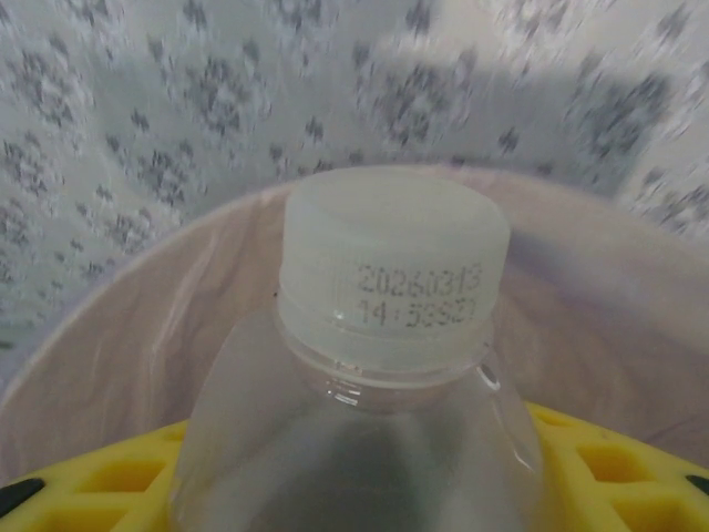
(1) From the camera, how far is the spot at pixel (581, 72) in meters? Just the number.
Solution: 0.218
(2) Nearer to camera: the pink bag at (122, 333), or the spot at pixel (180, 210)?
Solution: pink bag at (122, 333)
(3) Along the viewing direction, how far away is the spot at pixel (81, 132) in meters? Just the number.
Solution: 0.291
